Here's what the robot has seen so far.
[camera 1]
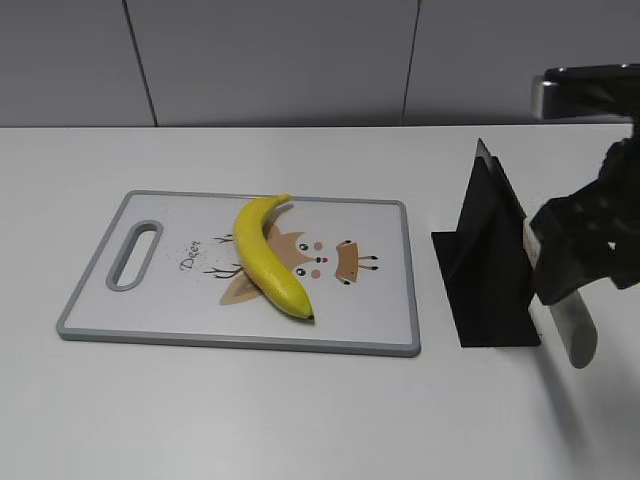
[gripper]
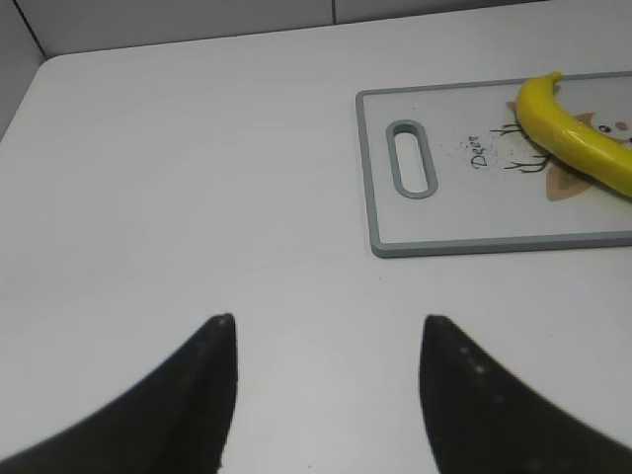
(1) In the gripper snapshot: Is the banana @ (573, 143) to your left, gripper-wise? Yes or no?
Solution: no
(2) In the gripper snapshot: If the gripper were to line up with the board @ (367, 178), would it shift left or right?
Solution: The side of the gripper that the board @ (367, 178) is on is the right.
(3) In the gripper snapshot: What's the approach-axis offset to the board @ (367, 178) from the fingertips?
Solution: Along where the gripper points, the separation between its tips and the board @ (367, 178) is 35.2 cm.
